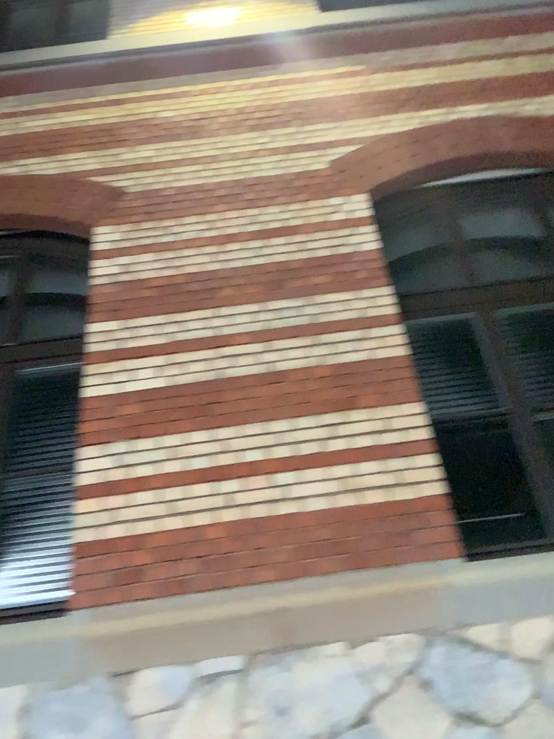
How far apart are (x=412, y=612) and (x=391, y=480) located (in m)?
0.64

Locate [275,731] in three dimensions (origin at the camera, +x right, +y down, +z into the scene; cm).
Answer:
(0, 129, 269)

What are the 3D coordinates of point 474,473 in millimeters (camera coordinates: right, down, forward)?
(985, 516, 3690)

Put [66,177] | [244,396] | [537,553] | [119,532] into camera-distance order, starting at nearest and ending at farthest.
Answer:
1. [537,553]
2. [119,532]
3. [244,396]
4. [66,177]

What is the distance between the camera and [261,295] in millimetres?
4104

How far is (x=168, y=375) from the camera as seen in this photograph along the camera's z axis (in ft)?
12.5

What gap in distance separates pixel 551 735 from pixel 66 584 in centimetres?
201

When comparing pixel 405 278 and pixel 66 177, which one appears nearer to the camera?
pixel 405 278

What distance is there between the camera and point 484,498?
3570mm

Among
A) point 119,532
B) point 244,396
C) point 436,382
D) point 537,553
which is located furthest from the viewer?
point 436,382

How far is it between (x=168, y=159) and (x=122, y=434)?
212cm

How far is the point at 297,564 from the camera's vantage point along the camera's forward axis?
3.17 m

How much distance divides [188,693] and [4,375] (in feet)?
7.37

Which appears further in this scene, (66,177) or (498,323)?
(66,177)

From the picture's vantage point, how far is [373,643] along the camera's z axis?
2.85 metres

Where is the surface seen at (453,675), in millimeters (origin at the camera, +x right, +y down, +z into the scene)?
(654, 1130, 2765)

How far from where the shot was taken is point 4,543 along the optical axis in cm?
364

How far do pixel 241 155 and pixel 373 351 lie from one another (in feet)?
5.98

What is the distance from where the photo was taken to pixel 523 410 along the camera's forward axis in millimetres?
3881

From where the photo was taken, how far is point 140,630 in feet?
9.66

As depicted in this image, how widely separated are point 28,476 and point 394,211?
2704 mm

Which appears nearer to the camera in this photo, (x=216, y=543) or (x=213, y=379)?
(x=216, y=543)

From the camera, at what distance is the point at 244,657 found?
2.84m
